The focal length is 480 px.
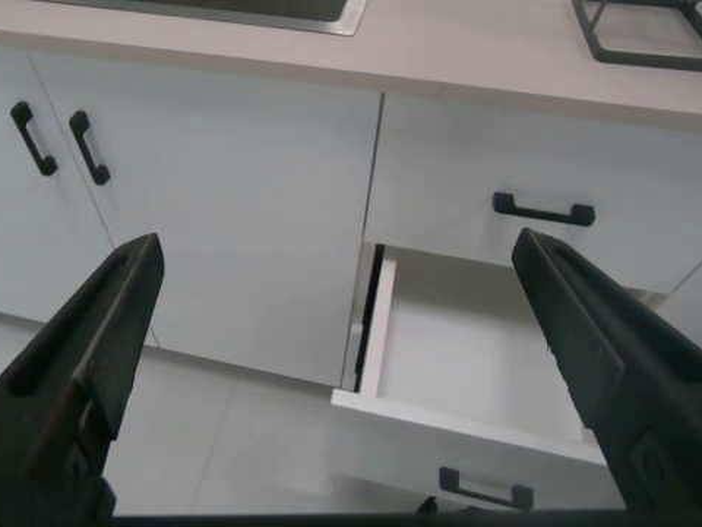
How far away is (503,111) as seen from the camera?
457 mm

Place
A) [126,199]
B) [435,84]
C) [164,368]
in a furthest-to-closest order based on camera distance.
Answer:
[164,368] > [126,199] > [435,84]

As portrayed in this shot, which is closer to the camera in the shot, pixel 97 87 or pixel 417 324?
pixel 97 87

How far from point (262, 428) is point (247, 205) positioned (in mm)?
587

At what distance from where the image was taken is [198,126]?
52.1 cm

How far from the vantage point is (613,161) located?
0.483 meters

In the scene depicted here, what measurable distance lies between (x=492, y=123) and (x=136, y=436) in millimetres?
914

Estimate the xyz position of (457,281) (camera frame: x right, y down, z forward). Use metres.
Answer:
(0.174, 0.029, 0.822)

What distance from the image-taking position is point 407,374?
0.711 meters

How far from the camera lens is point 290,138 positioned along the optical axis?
0.517 meters

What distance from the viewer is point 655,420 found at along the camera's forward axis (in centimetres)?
8.1

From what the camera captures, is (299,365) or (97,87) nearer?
(97,87)

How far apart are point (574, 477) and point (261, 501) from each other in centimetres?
62.5

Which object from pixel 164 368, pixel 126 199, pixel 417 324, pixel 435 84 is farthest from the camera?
pixel 164 368

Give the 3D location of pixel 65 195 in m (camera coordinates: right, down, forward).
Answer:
(-0.406, -0.097, 0.642)

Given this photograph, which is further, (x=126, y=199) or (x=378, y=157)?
(x=126, y=199)

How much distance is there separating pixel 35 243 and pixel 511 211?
72.4cm

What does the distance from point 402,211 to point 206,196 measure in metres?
0.248

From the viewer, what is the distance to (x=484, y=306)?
0.798 metres

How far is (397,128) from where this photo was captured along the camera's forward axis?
0.488 m

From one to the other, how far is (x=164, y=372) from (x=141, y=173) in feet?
2.004

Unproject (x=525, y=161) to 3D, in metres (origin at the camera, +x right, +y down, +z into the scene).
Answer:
(0.172, -0.102, 0.497)

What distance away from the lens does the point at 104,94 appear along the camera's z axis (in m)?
0.505
